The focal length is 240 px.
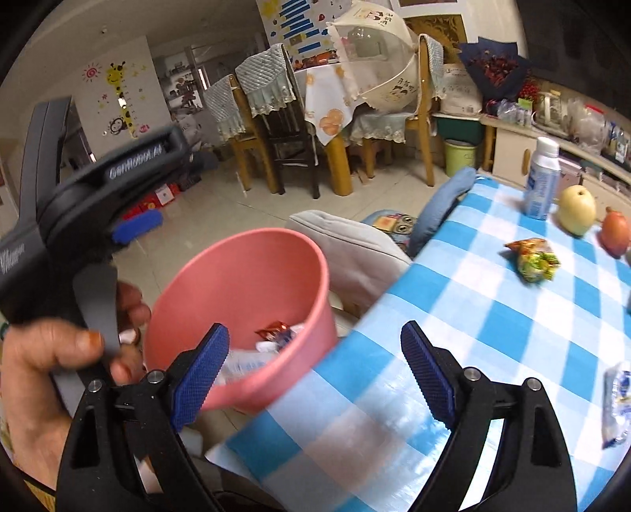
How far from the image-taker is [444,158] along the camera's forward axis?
1369 mm

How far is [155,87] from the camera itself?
1.968m

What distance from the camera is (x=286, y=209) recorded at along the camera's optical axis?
4.760 ft

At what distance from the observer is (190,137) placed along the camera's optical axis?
243.2cm

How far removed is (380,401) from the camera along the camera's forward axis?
0.552 ft

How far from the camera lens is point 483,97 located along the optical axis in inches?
35.37

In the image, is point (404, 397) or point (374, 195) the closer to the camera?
point (404, 397)

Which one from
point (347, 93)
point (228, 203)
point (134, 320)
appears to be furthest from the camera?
point (228, 203)

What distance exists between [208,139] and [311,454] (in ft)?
11.437

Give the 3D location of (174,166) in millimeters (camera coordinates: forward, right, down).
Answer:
(98, -70, -47)

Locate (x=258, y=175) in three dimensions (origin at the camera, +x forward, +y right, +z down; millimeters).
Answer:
(2080, -538, -779)

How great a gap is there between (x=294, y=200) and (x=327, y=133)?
50.0 centimetres

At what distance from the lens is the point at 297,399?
0.604ft

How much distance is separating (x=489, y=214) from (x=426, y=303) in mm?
217

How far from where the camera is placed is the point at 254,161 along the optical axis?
197.4 centimetres

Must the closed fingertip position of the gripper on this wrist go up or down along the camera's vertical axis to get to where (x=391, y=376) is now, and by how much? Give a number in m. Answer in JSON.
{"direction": "down", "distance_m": 0.062}

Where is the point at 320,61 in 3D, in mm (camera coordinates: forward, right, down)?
(1260, 20, -1375)

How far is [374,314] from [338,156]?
120.1 cm

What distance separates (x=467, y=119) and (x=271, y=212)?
1.322 meters

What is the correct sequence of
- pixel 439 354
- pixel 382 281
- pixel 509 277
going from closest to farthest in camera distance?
pixel 439 354
pixel 509 277
pixel 382 281

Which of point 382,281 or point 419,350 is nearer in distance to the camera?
point 419,350

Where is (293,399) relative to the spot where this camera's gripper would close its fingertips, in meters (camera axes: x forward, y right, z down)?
(0.055, -0.022, 0.084)

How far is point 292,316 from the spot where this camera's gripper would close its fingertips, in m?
0.239

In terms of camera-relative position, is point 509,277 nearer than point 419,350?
No

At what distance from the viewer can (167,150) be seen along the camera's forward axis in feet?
0.298

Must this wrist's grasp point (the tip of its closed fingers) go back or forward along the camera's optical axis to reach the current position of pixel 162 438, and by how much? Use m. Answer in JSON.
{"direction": "back", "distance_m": 0.091}

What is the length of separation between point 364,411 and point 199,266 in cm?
26.0
